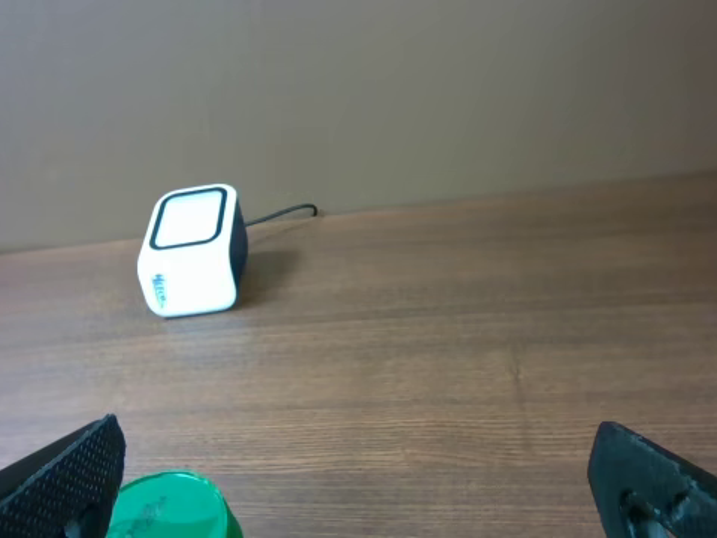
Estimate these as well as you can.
**Question:** Tell me how far into the scene pixel x=300, y=165 sits, measured from the camera. (Unit: meters) Just the number.
**Answer:** 0.602

**Question:** Could you work out the distance between pixel x=154, y=145 and pixel x=300, y=165 (meters)? Just the number.
**Answer:** 0.185

**Question:** please estimate depth for pixel x=711, y=389
(Unit: meters) Just the number.
**Answer:** 0.300

**Question:** Of the two, pixel x=242, y=292 and pixel x=118, y=468, which is closest to the camera?
**Answer:** pixel x=118, y=468

